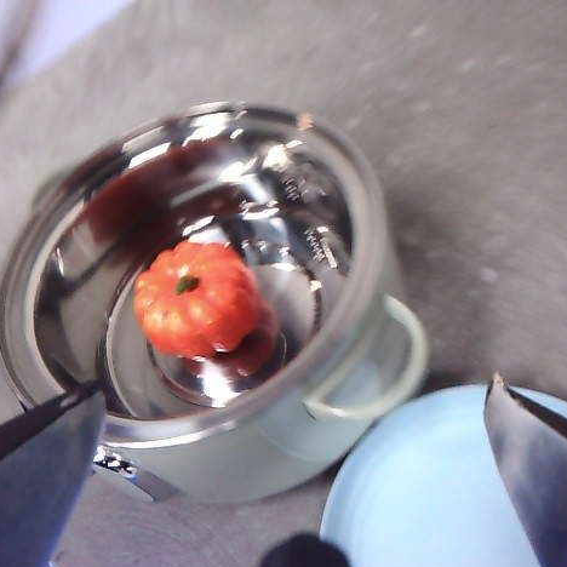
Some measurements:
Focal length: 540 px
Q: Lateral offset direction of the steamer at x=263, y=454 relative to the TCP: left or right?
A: Left
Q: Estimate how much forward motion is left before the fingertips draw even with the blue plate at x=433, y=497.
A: Approximately 15cm
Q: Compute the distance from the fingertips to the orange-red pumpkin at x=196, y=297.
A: Approximately 21cm
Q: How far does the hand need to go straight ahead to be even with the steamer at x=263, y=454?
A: Approximately 12cm
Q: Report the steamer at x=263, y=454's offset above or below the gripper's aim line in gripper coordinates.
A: 11cm down
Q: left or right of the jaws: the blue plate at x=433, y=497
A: Right
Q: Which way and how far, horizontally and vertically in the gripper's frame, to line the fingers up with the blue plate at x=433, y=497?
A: 8cm right and 17cm down
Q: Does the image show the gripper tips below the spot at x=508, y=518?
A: No
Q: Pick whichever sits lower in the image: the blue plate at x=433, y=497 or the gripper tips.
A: The blue plate at x=433, y=497
